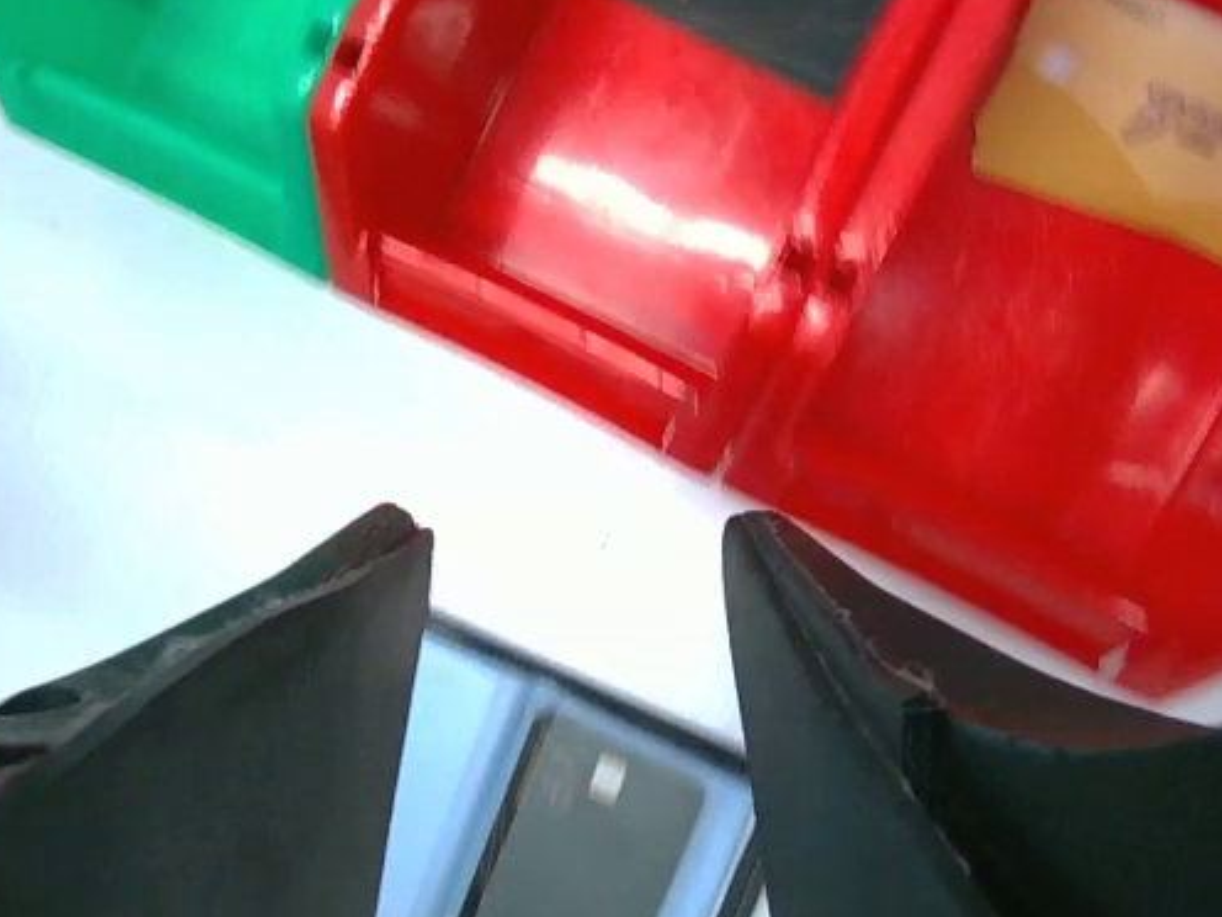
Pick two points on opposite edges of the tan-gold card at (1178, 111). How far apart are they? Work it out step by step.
Actual size ≈ 5.8 cm
Edge pixels: (1131, 228), (1217, 16)
Size in pixels = √((1217 - 1131)² + (228 - 16)²) = 229 px
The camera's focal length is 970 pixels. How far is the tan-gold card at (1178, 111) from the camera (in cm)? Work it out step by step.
Depth = focal length × actual size / size in pixels = 970 × 5.8 / 229 = 24.6 cm
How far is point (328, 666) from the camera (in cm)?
9.4
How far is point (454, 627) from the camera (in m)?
0.301
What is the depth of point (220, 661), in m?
0.082
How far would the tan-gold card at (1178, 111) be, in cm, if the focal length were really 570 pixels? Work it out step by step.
Depth = focal length × actual size / size in pixels = 570 × 5.8 / 229 = 14.4 cm
